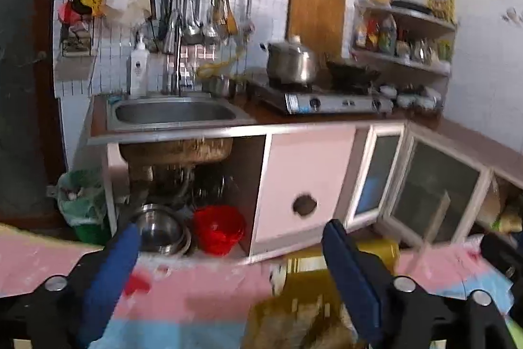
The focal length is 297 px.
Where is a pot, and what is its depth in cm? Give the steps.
Location: (291, 62)
Edges: (266, 62), (316, 61)
Span in the image = sqrt((316 - 266)^2 + (62 - 61)^2) = 50 px
Physical span: about 22.2 cm
Distance from the camera = focal length * physical span / span in the image = 297 * 22.2 / 50 = 131.9 cm
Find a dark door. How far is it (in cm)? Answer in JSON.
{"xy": [4, 50], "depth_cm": 104.5}
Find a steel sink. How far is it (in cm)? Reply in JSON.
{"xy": [176, 112], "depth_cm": 113.1}
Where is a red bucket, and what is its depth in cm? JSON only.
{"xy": [220, 228], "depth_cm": 129.8}
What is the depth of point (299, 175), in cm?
129.0
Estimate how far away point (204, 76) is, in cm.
143.3
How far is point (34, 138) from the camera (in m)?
1.258
